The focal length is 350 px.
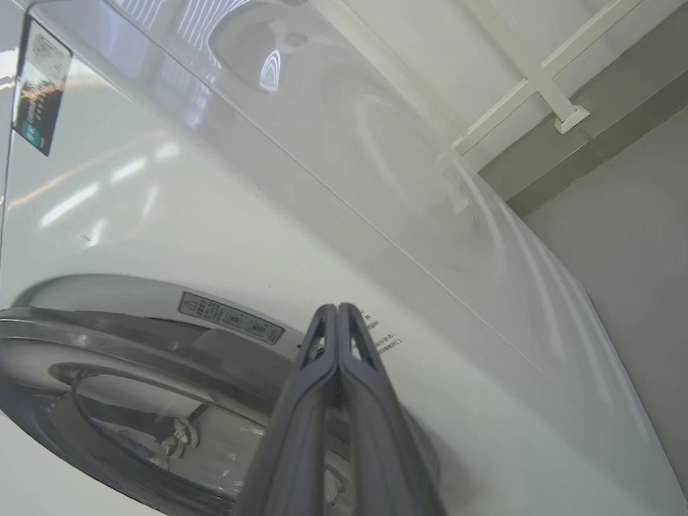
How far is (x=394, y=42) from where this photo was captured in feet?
2.545

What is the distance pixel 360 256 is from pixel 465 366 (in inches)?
3.67

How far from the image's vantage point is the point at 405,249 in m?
0.248

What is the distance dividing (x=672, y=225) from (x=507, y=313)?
48.2cm

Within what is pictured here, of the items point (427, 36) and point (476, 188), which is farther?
point (427, 36)

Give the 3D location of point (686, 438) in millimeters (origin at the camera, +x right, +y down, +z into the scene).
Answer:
(397, 210, 405)

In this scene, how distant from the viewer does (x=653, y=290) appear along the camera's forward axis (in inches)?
21.18

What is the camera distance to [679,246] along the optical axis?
546 mm

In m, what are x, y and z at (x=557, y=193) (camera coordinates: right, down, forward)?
(0.474, -0.145, 0.800)

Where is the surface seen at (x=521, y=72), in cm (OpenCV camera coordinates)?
(37.1, -39.0, 74.1)

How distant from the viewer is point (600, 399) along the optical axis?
34.5 cm

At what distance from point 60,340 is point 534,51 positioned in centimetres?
90.8

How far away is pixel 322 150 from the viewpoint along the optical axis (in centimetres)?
25.2

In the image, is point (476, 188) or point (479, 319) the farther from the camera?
point (476, 188)

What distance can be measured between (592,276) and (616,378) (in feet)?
0.817

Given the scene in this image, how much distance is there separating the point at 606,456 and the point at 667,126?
72.9 cm

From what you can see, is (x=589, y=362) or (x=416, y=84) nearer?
(x=589, y=362)

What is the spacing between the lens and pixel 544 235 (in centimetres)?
76.0

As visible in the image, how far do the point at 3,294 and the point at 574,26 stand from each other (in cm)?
100.9

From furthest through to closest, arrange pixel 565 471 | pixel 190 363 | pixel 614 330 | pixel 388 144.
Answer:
pixel 614 330 → pixel 388 144 → pixel 565 471 → pixel 190 363

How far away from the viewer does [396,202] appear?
0.945ft

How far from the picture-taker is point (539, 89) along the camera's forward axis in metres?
0.747

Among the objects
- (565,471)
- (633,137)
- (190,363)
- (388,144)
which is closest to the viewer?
(190,363)
